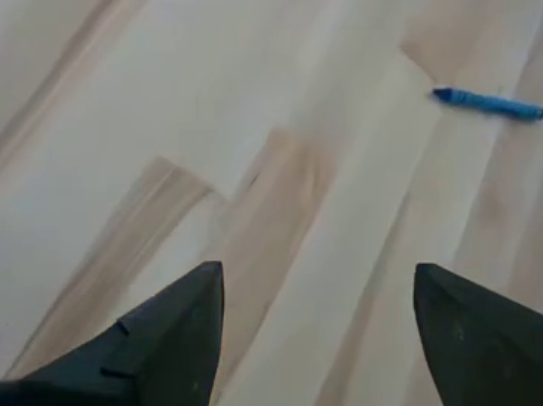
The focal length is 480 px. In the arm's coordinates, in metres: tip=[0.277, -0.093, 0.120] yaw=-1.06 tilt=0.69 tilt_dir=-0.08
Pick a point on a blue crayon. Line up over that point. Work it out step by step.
Blue crayon: at (491, 105)
Going straight down, the gripper lands at: (186, 293)
Error right in the picture ≈ 0.194 m
Error up in the picture ≈ 0.122 m
Picture right, in the arm's axes = (cos(yaw), sin(yaw)) = (cos(-1.06), sin(-1.06)) = (0.489, -0.872)
Picture up, in the arm's axes = (-sin(yaw), cos(yaw)) = (0.872, 0.489)
Move = error right × picture right + error up × picture up = 0.194 × (0.489, -0.872) + 0.122 × (0.872, 0.489) = (0.201, -0.110) m
Target = tip + move = (0.277, -0.093) + (0.201, -0.110) = (0.478, -0.203) m
Length of the move = √(0.201² + (-0.110)²) = 0.229 m
Lined up to begin with (within 0.02 m)? 0.229 ≥ 0.02, so no
